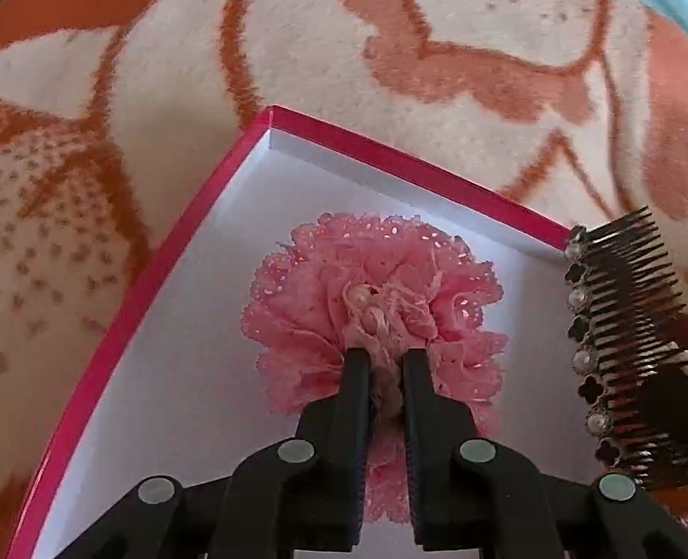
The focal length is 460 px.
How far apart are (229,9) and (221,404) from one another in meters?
0.258

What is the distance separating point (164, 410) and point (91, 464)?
0.121 ft

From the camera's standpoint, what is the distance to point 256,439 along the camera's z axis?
0.163 m

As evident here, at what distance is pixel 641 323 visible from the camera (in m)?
0.137

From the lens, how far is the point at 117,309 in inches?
6.94

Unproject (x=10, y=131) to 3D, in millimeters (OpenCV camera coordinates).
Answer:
(-194, -78, 199)

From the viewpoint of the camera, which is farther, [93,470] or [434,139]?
[434,139]

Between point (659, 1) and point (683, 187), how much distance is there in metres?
0.225

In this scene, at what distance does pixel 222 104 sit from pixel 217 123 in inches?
0.61

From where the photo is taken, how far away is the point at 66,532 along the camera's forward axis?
0.391ft

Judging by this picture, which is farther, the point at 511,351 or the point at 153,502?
the point at 511,351

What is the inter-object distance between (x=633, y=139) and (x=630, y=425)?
29.6cm

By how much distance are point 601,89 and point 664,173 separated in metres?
0.092

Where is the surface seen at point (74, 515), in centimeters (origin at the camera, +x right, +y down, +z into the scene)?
(-9.6, 8.4, 12.4)

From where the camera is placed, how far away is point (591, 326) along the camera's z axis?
150 millimetres

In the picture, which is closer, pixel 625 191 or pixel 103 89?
pixel 103 89

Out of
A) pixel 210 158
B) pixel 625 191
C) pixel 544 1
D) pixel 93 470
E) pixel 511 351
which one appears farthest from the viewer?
pixel 544 1

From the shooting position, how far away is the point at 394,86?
0.884 feet

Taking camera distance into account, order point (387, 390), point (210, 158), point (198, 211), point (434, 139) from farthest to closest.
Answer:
1. point (434, 139)
2. point (210, 158)
3. point (198, 211)
4. point (387, 390)

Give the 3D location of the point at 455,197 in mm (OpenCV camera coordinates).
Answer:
(55, -41, 220)

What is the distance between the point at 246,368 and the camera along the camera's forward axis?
0.175 meters

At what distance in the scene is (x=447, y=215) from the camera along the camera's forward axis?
0.226 meters

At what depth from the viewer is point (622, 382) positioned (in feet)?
0.427
